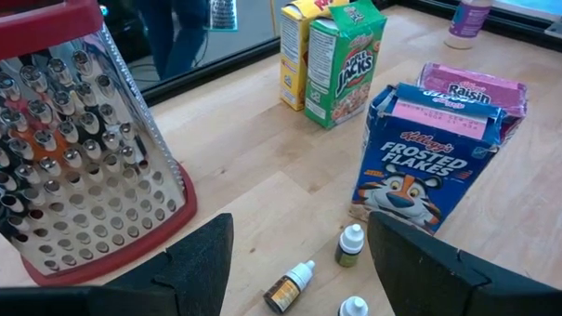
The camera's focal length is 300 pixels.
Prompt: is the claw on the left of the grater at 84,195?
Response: No.

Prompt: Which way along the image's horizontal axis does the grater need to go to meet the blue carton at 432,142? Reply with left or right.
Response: Right.

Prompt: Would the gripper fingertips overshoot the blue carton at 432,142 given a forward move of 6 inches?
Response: Yes.

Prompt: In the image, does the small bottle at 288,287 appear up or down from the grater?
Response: Down.

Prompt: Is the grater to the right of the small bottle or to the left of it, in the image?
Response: Left.

